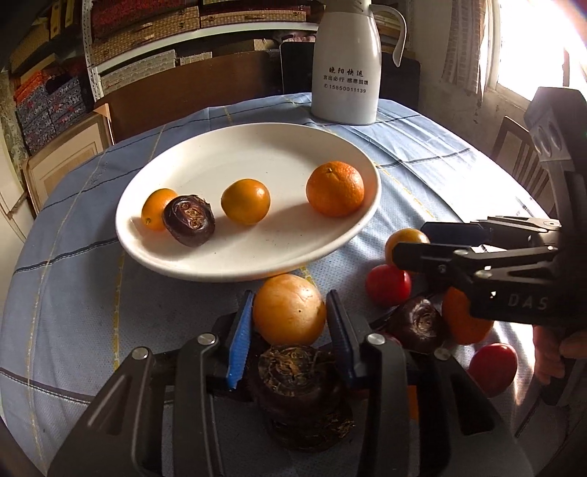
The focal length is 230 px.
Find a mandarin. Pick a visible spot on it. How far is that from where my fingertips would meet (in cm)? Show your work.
Where the fingertips would meet: at (289, 300), depth ≈ 13.1 cm
Mandarin: at (335, 188), depth ≈ 16.4 cm
Ahead = object depth - fingertip depth = 16.4 - 13.1 = 3.3 cm
Right of the fingertips ≈ 3.4 cm
Down from the fingertips ≈ -7.5 cm
Distance = sqrt(ahead^2 + right^2 + down^2) = sqrt(3.3^2 + 3.4^2 + (-7.5)^2) = 8.9 cm
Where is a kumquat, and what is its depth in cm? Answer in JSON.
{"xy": [156, 207], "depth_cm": 16.2}
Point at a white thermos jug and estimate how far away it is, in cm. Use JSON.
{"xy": [347, 73], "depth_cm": 30.7}
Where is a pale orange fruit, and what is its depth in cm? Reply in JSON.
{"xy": [289, 310], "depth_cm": 10.3}
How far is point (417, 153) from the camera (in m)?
0.305
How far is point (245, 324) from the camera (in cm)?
9.1
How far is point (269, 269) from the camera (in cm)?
11.9
